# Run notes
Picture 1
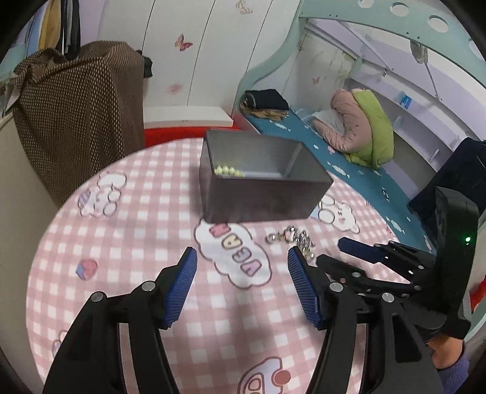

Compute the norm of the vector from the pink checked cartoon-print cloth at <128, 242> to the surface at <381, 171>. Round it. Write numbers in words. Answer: One hundred eighty-four centimetres
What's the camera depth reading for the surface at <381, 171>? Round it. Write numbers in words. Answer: One hundred thirty-six centimetres
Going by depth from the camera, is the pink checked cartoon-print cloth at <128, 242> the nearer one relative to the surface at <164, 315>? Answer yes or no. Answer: No
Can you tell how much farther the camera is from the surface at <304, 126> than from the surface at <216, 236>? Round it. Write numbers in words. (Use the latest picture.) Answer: One hundred twenty-five centimetres
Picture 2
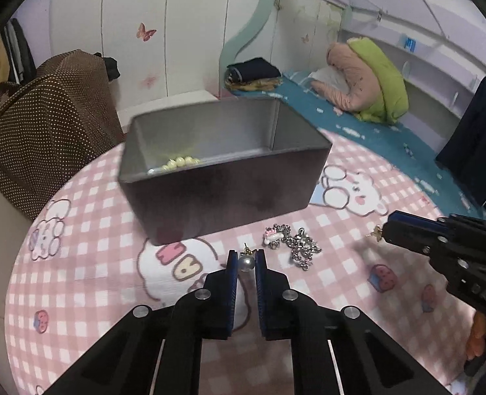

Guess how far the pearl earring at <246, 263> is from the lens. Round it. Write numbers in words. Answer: Thirteen centimetres
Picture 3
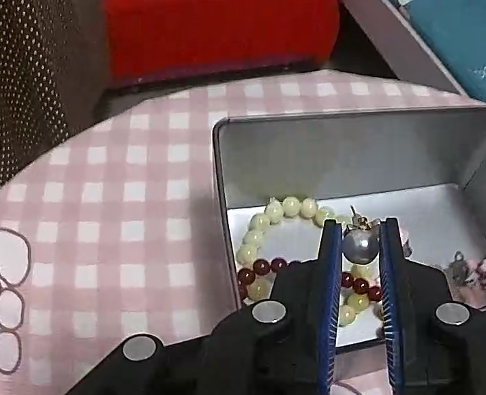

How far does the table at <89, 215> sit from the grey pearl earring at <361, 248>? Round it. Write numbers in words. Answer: Fifteen centimetres
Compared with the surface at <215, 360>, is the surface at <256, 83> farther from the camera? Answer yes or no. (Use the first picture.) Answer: Yes
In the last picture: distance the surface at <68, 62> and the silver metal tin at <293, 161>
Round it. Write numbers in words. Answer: Sixty-six centimetres
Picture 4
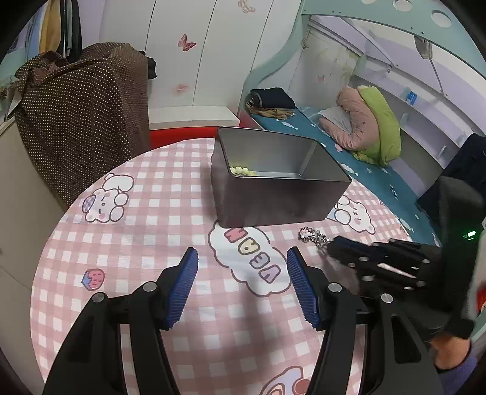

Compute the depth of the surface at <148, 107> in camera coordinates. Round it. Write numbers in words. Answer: One hundred thirteen centimetres
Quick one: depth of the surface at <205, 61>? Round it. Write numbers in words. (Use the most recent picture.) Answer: One hundred four centimetres
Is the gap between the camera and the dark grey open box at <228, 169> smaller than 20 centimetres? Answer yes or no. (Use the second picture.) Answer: Yes
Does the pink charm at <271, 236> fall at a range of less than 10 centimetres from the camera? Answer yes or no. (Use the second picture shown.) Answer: No
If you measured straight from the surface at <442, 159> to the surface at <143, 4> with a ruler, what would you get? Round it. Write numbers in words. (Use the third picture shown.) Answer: Ninety-eight centimetres
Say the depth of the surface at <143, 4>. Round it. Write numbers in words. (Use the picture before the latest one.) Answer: Ninety-nine centimetres
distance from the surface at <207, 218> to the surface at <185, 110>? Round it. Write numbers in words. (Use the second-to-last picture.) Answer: Eight centimetres
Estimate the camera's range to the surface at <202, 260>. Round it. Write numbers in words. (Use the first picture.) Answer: Seventeen centimetres
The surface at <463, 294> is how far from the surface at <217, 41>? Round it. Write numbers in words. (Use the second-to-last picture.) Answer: One hundred nine centimetres
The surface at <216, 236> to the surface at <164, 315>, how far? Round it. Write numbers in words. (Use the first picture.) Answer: Fourteen centimetres
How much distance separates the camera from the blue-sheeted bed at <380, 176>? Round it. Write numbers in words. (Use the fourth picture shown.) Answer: One hundred twelve centimetres
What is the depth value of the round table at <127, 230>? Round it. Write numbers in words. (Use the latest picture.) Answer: Sixteen centimetres
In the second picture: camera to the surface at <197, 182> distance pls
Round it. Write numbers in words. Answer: Twelve centimetres
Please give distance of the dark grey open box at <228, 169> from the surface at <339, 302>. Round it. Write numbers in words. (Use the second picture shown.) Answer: Twelve centimetres
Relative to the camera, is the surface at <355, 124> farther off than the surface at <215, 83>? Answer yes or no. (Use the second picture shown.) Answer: No
